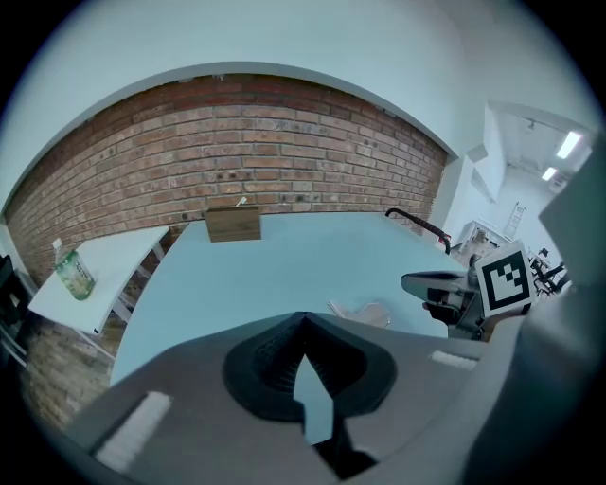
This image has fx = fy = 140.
Comparing the point at (297, 185) with the brown wooden box at pixel (232, 224), the nearer to the camera is the brown wooden box at pixel (232, 224).
Of the point at (393, 278) and the point at (413, 323), the lower depth value goes to the point at (413, 323).
Measured from the camera, the farther of the point at (185, 241) and the point at (309, 291) is the point at (185, 241).
